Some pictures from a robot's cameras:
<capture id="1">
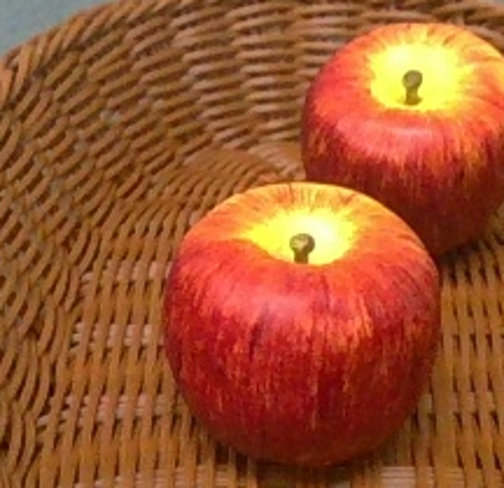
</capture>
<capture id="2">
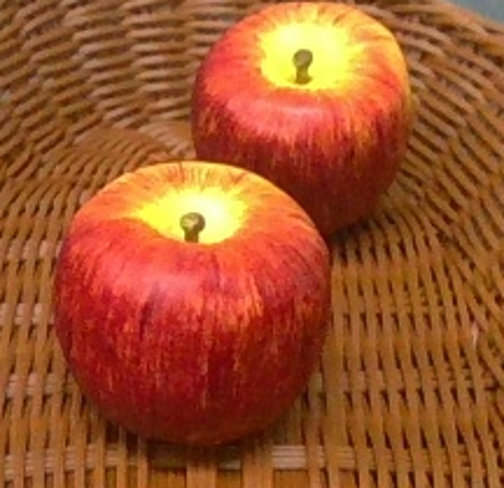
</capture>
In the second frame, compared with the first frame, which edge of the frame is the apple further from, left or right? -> Right
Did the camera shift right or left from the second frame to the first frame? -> Left
